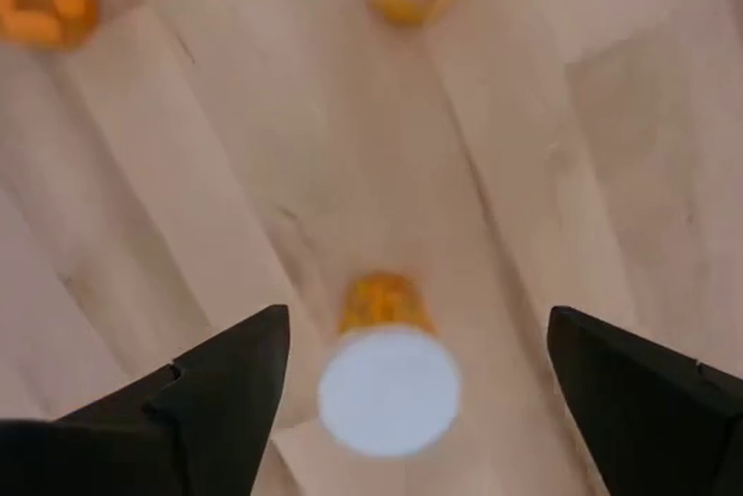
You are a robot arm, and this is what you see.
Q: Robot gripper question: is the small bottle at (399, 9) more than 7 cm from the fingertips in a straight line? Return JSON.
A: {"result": true}
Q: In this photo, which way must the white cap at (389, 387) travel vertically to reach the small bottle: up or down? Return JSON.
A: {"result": "up"}
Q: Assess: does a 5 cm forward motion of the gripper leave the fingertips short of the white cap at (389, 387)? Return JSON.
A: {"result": false}
